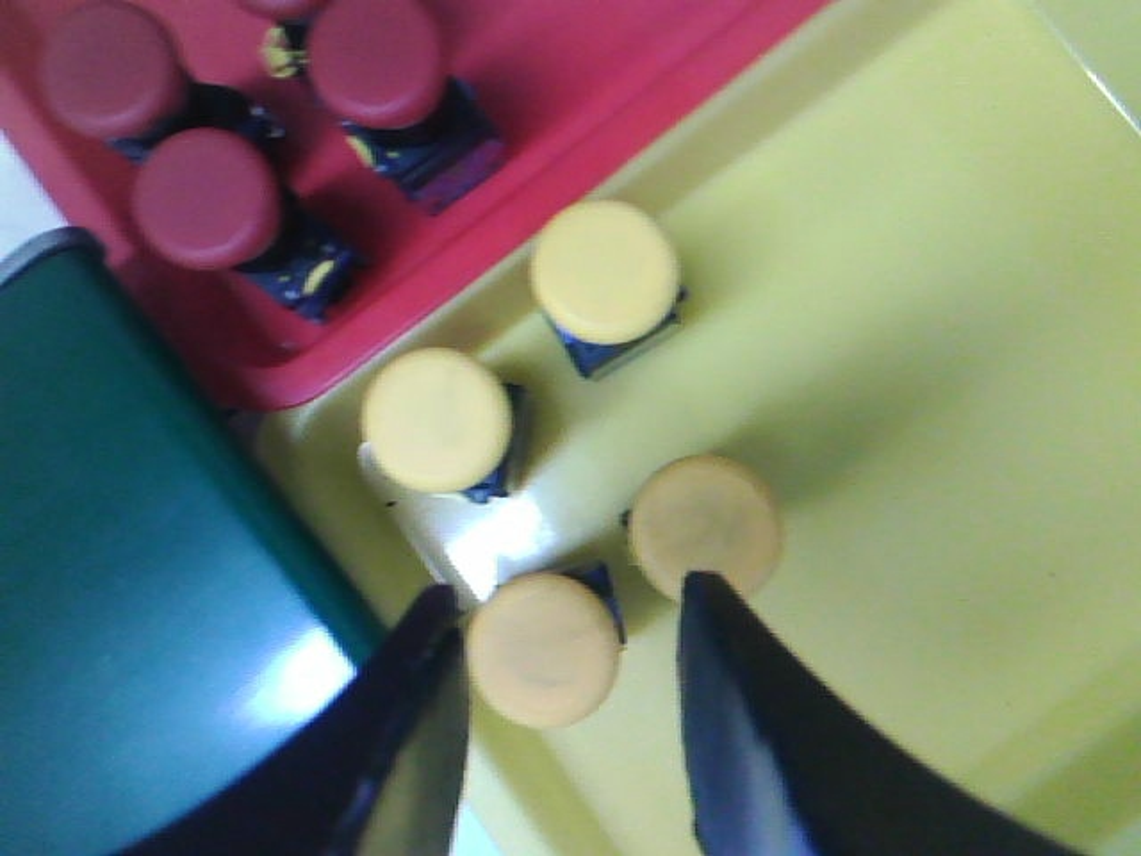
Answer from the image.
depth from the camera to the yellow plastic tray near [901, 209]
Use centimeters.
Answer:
29.6 cm
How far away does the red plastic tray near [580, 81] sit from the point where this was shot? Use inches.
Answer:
12.1 in
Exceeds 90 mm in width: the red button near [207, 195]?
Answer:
no
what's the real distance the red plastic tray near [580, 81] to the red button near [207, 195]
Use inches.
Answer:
5.4 in
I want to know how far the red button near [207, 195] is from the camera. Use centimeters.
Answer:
22.8 cm
